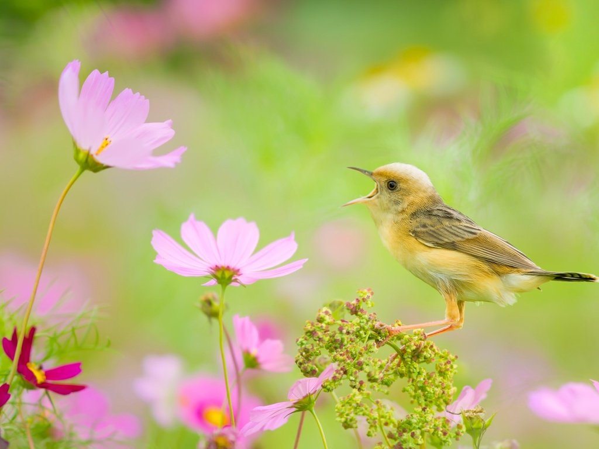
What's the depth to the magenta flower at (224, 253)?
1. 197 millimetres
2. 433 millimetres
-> 2.
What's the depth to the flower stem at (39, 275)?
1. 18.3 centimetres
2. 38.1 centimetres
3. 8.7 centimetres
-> 2.
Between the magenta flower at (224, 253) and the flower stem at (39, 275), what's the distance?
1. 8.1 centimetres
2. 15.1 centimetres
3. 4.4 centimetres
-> 1.
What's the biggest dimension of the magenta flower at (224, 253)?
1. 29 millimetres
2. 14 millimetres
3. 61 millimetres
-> 3.
